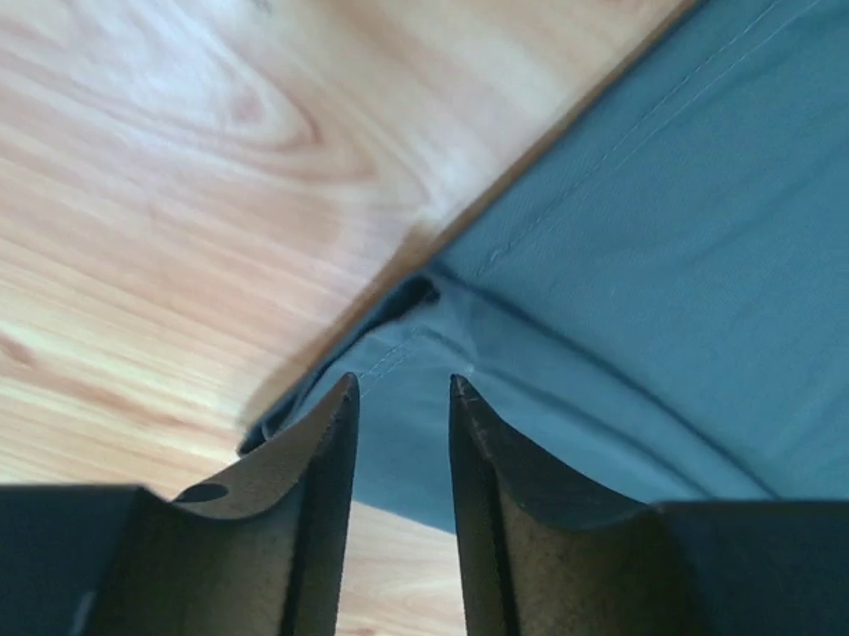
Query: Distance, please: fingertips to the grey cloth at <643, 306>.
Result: ~10.4 cm
